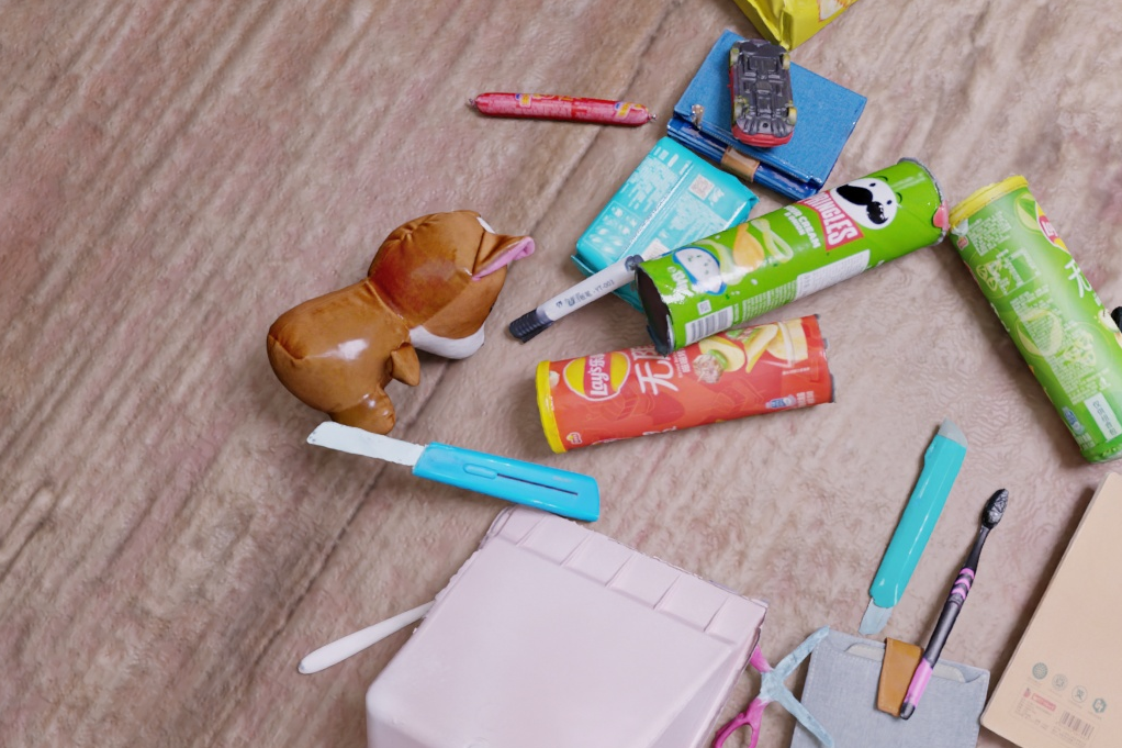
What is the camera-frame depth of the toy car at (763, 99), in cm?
77.0
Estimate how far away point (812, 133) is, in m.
0.783
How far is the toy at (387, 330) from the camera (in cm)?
75.0
